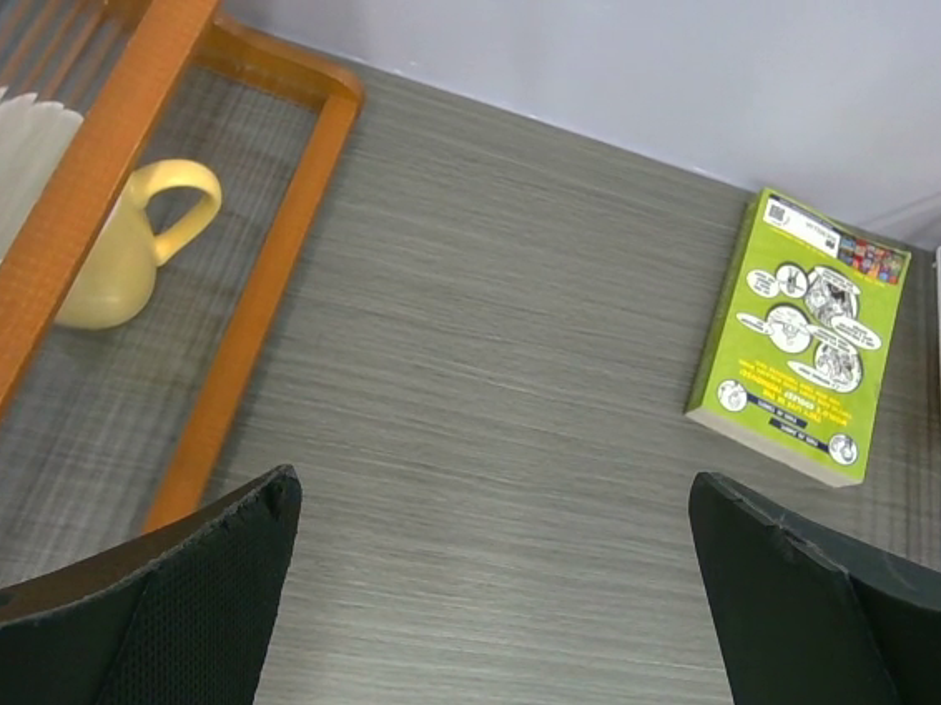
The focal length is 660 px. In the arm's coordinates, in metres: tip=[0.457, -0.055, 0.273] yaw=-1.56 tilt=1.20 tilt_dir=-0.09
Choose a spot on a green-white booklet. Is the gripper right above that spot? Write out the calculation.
Green-white booklet: pixel (788, 378)
Spot straight below the gripper: (395, 562)
Gap right in the image ≈ 0.264 m
Gap up in the image ≈ 0.129 m
Image right, in the arm's axes = (cos(yaw), sin(yaw)) = (cos(-1.56), sin(-1.56)) = (0.011, -1.000)
Image up, in the arm's axes = (-sin(yaw), cos(yaw)) = (1.000, 0.011)
Move = gap right · image right + gap up · image up = 0.264 · (0.011, -1.000) + 0.129 · (1.000, 0.011) = (0.132, -0.263) m
Goal = tip + move = (0.457, -0.055) + (0.132, -0.263) = (0.589, -0.318) m
Length of the move = √(0.132² + (-0.263)²) = 0.294 m
Lined up (within 0.02 m)? 0.294 ≥ 0.02, so no
